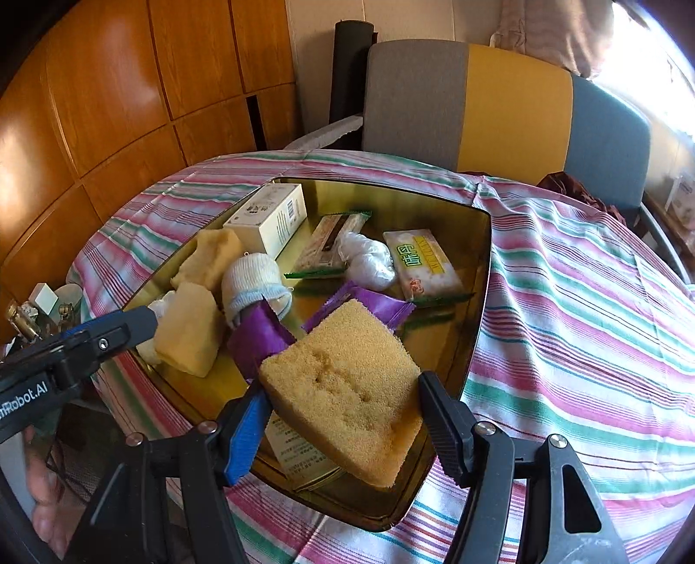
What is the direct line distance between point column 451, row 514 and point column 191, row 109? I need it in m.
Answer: Approximately 1.181 meters.
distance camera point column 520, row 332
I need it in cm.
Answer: Approximately 18.9 centimeters.
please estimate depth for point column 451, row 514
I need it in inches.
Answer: Approximately 4.6 inches.
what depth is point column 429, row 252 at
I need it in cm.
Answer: Approximately 22.6 centimeters.
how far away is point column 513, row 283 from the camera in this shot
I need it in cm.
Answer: Approximately 23.6 centimeters.
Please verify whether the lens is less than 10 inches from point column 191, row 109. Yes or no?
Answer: No.
